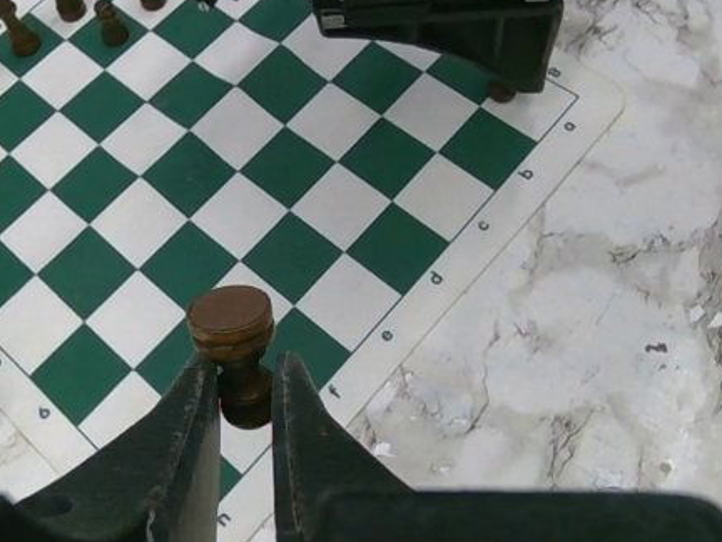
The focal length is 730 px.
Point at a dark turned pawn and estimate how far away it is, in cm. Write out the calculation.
Location: (231, 315)
Edge pixels: (230, 286), (230, 424)
Size in the image = 424 − 286 = 138 px
Physical size ≈ 2.6 cm
Distance = focal length × physical size / size in the image = 730 × 2.6 / 138 = 13.8 cm
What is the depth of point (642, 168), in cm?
36.3
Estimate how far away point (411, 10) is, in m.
0.295
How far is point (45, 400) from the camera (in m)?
0.345
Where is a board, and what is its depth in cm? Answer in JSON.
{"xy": [239, 151], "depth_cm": 39.0}
